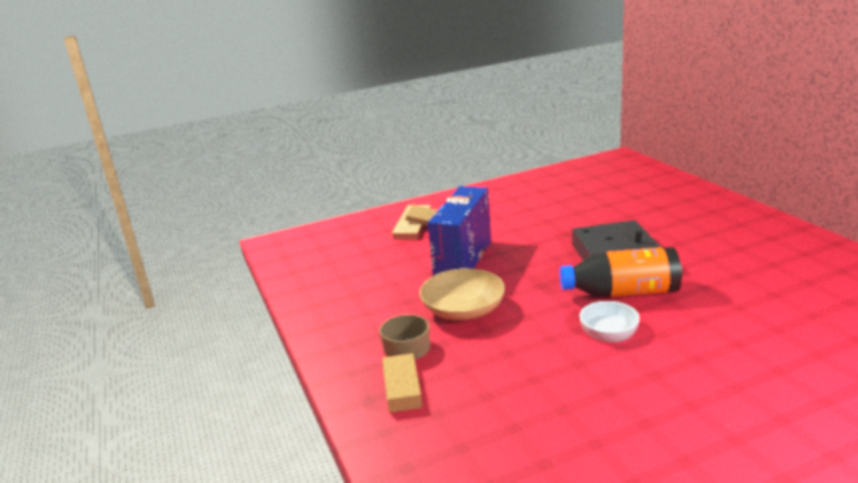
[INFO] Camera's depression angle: 26°
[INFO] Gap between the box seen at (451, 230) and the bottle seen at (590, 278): 12.9 cm
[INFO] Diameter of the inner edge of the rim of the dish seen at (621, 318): 6.2 cm
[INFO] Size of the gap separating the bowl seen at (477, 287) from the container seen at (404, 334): 2.2 cm
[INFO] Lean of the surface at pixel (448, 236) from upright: 0°
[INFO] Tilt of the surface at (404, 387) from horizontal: 0°
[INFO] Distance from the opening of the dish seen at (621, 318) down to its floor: 1.5 cm
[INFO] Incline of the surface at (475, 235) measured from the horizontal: 90°
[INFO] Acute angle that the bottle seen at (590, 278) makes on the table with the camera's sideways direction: 0°
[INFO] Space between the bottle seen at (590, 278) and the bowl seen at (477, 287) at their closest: 7.3 cm
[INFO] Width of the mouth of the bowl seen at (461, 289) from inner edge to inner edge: 10.3 cm
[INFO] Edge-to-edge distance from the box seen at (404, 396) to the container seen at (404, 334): 1.0 cm
